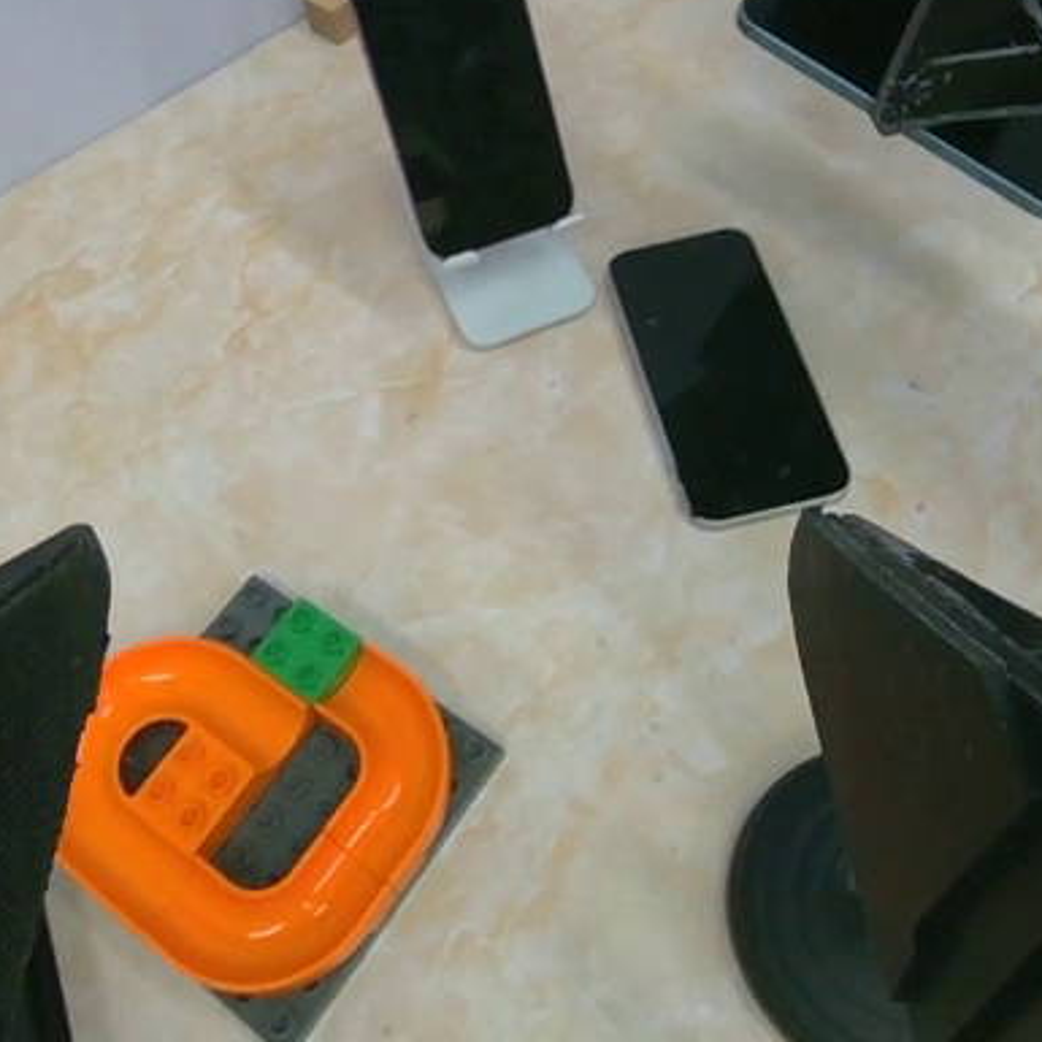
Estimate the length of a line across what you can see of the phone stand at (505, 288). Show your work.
Real span ~ 6.7 cm
Edge pixels: (447, 305), (583, 268)
Span in the image = sqrt((583 - 447)**2 + (305 - 268)**2) = 141 px
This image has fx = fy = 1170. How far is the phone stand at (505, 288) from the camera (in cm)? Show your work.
Distance = focal length * real span / span in the image = 1170 * 6.7 / 141 = 55.6 cm
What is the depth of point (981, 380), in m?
0.51
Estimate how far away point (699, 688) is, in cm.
45.2
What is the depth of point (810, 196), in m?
0.58
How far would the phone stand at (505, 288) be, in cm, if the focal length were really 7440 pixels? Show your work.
Distance = focal length * real span / span in the image = 7440 * 6.7 / 141 = 353.5 cm
